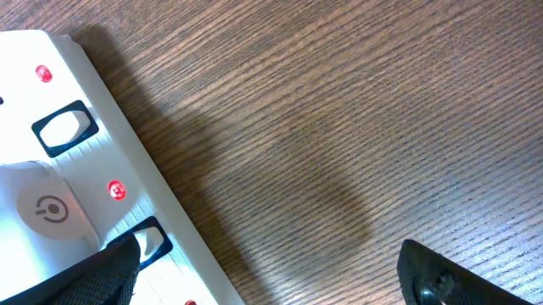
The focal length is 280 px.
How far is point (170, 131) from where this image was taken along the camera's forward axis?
12.2 centimetres

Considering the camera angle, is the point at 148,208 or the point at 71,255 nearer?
the point at 71,255

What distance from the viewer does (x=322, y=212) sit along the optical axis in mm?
115

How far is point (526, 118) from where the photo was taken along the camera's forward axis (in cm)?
10.1

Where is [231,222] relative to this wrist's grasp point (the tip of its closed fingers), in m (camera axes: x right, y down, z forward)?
(-0.016, -0.004, 0.026)

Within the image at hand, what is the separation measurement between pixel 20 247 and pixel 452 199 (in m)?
0.142

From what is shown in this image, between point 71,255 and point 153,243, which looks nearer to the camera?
point 71,255

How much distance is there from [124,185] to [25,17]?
10.0 centimetres

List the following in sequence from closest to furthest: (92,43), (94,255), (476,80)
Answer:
(94,255), (476,80), (92,43)

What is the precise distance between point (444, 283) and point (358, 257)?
0.147ft

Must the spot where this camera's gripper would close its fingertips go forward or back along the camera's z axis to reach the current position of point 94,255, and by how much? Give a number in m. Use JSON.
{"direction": "back", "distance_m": 0.018}

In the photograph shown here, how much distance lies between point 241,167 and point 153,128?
0.144 feet

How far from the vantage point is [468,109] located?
104 mm

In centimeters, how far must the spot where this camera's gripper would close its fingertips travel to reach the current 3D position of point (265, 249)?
2.5

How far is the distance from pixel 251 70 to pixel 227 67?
0.010m

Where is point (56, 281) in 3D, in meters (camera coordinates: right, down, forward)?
(-0.049, 0.030, 0.063)

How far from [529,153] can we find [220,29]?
0.426 ft

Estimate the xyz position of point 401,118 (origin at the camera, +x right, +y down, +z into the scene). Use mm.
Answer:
(52, -13, 108)

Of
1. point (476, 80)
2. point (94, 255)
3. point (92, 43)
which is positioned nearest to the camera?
point (94, 255)

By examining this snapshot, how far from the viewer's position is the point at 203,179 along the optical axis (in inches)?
4.77

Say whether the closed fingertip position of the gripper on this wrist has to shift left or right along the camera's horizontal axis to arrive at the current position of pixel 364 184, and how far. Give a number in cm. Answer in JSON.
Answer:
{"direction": "right", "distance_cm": 3.9}

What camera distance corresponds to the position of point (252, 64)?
0.376 ft

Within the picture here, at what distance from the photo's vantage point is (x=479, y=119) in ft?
0.340

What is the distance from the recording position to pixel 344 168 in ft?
0.368

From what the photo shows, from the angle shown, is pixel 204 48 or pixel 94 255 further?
pixel 204 48

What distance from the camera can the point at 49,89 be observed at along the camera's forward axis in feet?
0.349

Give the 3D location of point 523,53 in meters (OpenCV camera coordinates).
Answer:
(0.093, -0.036, 0.100)
